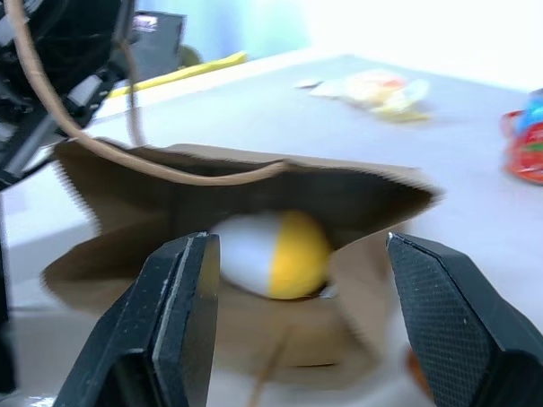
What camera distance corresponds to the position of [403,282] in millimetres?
95

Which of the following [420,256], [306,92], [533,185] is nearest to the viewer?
[420,256]

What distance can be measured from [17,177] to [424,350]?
6.52 inches

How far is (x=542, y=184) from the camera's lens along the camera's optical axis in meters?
0.357

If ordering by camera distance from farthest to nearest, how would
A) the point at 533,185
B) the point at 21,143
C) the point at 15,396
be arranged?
the point at 533,185, the point at 15,396, the point at 21,143

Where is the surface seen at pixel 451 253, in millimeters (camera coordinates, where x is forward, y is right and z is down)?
(79, 40, 11)

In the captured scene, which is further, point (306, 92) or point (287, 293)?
point (306, 92)

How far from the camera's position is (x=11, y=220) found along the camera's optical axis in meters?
0.391

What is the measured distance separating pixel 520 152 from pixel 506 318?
39.2 cm

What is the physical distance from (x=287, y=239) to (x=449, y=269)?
0.170 meters

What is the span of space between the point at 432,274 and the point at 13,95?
0.185m

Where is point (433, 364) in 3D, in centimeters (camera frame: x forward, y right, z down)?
(7.6, 3.5, 3.5)

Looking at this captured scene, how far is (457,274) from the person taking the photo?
72mm

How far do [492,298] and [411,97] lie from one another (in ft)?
1.643

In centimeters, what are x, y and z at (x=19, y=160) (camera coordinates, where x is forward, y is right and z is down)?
(14.8, -10.9, -1.8)

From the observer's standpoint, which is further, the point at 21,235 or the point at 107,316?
the point at 21,235

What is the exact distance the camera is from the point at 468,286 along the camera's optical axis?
6.9 centimetres

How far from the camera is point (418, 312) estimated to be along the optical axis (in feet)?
0.277

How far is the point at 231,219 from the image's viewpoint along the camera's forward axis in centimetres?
26.1

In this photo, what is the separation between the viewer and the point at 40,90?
0.145 metres

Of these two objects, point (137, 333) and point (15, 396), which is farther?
point (15, 396)

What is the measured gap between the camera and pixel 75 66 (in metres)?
0.161

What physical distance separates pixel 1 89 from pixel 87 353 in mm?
154
